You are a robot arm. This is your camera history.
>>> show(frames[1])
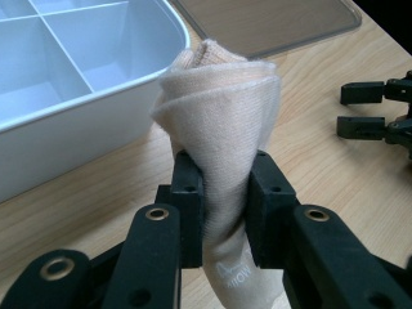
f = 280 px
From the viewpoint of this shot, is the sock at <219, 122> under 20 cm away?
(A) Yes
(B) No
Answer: A
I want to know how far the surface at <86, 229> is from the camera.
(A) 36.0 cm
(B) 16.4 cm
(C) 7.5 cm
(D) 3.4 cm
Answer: B
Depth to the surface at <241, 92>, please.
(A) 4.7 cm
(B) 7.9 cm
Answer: B
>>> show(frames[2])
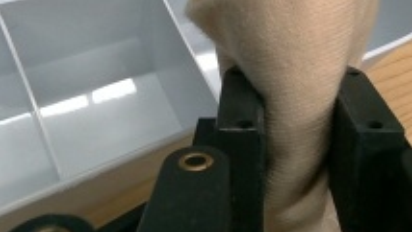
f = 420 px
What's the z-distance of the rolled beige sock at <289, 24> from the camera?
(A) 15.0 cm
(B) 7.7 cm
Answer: B
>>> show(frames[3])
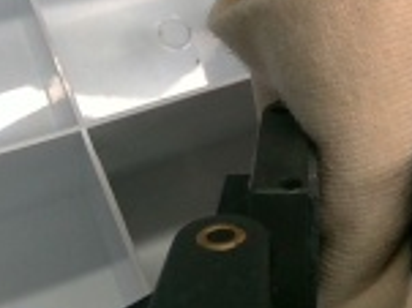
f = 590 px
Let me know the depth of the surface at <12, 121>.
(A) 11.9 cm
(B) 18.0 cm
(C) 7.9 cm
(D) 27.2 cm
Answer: B
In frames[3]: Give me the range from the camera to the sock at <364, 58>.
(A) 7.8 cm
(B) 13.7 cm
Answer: A
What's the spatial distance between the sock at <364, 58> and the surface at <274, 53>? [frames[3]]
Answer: 1.3 cm.
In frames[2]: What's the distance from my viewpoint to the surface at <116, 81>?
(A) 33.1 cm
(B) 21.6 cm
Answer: B
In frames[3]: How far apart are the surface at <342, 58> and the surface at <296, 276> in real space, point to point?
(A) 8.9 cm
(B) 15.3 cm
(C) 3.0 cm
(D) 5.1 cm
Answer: C
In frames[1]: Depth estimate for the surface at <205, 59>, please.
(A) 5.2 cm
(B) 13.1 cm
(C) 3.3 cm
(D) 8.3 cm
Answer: D
